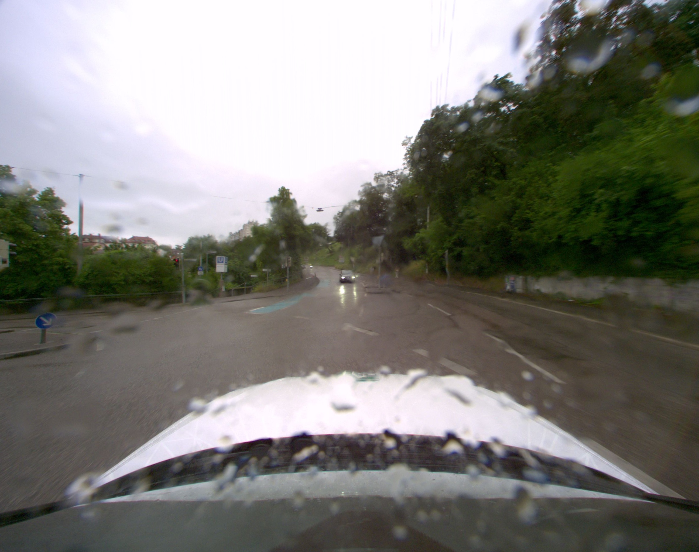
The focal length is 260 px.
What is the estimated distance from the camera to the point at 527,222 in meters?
14.4

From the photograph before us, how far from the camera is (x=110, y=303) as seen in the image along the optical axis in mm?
17784

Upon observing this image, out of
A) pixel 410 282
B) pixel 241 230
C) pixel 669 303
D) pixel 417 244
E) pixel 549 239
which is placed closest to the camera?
pixel 669 303

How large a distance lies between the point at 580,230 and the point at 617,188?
1617mm

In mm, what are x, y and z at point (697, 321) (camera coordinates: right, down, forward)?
(9020, 1225, 6870)

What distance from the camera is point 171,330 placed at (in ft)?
27.1

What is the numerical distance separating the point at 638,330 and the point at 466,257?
18265 millimetres

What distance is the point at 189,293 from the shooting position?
822 inches

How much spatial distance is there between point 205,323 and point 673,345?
41.0 ft

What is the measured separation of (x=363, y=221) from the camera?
4730cm

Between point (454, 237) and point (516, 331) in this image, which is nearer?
point (516, 331)

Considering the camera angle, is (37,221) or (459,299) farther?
(37,221)

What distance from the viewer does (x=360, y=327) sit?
7.46 meters

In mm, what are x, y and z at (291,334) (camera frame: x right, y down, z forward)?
(-1666, 1573, 6955)

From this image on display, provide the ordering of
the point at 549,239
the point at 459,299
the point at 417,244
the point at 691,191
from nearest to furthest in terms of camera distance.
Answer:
the point at 691,191, the point at 549,239, the point at 459,299, the point at 417,244

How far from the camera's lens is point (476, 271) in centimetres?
2253

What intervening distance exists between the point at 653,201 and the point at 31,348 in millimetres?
17360

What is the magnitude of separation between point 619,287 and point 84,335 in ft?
58.8

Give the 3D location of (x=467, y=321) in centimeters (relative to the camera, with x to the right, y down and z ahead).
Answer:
(347, 141, 801)

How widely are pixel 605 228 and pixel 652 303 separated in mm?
2785

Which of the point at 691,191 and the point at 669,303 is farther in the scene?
the point at 669,303

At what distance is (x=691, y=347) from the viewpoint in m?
5.12

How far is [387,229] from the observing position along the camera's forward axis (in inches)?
2011
